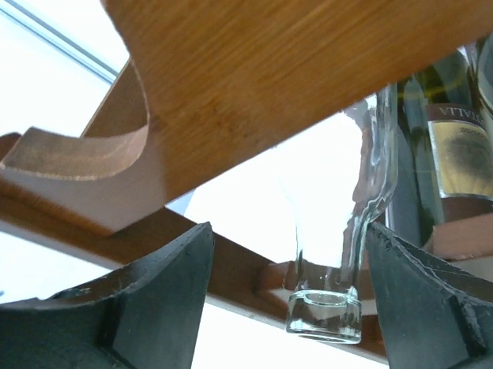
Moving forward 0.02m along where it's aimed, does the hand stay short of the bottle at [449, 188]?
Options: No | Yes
Yes

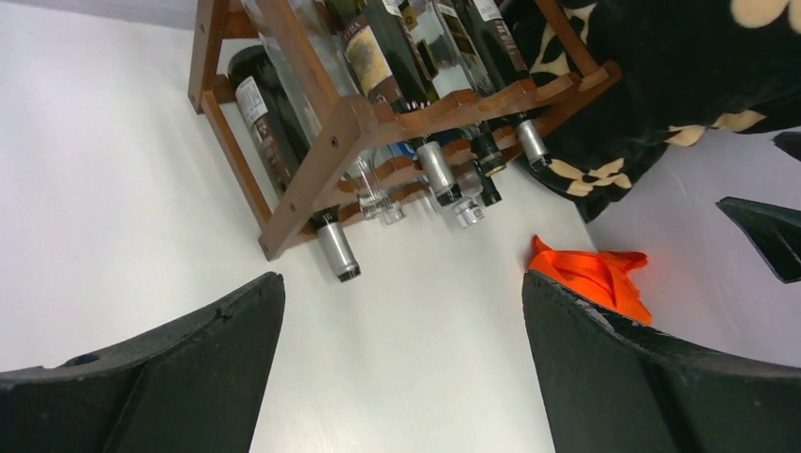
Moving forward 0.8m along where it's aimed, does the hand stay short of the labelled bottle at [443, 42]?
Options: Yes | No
No

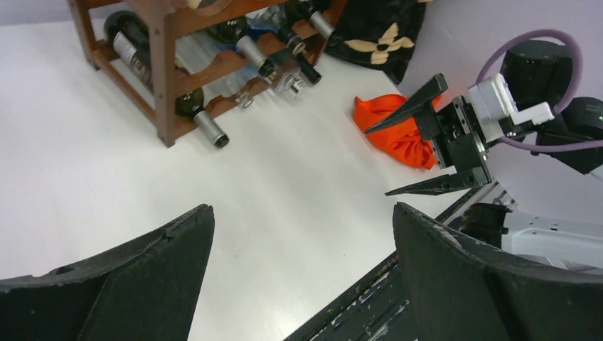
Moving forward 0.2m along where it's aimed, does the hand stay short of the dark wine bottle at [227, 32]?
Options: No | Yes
Yes

